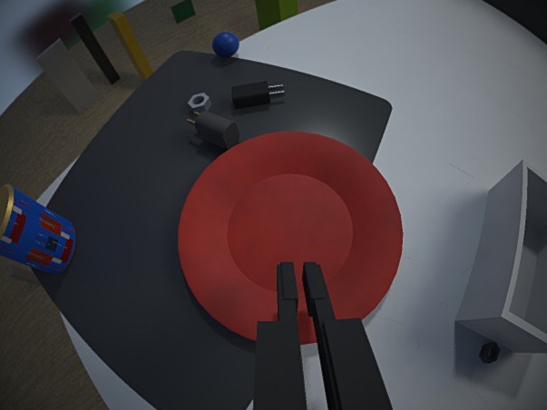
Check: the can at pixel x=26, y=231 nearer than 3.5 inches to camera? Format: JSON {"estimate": false}
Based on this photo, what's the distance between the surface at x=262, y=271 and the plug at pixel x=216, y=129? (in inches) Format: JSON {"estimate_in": 5.9}
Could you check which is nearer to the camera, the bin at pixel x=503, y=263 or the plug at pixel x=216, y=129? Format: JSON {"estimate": "bin"}
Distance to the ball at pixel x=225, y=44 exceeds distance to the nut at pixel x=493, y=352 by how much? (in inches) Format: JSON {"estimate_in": 6.7}
